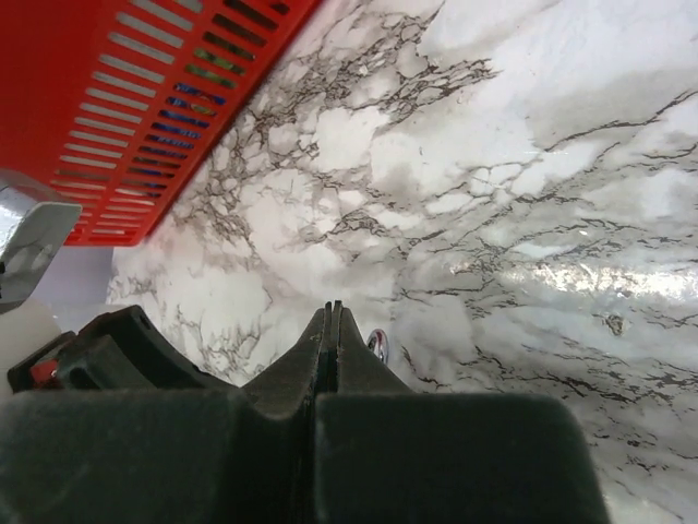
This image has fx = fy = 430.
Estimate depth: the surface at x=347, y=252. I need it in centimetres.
24.6
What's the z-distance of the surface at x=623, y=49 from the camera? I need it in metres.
0.153
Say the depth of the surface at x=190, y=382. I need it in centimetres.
17.6
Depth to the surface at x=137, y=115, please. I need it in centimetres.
32.1
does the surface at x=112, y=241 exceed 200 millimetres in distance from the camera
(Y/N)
Y.
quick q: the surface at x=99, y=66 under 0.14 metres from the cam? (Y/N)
N.
